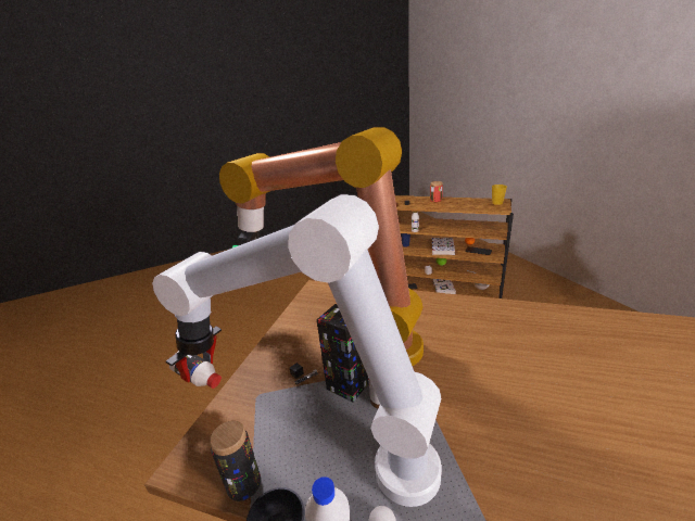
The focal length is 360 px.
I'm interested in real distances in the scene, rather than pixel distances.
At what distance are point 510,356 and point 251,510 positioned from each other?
0.662 meters

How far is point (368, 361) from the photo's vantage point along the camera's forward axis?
51.2 cm

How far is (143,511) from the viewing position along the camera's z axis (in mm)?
1532

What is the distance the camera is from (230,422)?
0.607 m

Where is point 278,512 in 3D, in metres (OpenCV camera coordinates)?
(-0.116, 0.425, 0.599)

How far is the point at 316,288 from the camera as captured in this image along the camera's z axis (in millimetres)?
1256

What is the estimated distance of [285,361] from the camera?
932mm

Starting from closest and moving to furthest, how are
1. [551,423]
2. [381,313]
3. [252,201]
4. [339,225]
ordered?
1. [339,225]
2. [381,313]
3. [551,423]
4. [252,201]

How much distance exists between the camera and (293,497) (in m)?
0.597

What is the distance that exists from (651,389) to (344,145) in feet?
2.716

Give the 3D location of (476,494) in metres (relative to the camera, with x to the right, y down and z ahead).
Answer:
(0.218, 0.397, 0.604)

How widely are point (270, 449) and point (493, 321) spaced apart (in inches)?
26.52

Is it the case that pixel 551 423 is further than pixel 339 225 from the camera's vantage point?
Yes

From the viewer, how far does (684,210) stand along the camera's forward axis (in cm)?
208.2

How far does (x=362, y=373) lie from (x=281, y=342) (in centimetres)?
29.8

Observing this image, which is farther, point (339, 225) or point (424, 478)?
point (424, 478)

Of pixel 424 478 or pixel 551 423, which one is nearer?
pixel 424 478

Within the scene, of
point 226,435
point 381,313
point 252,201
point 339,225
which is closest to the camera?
point 339,225

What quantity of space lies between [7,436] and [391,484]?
2.428 meters

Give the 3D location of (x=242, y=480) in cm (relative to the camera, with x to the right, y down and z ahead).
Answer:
(-17.7, 37.0, 60.0)

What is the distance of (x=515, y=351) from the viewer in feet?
2.952

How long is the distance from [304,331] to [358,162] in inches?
21.73

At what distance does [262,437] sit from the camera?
0.735 metres
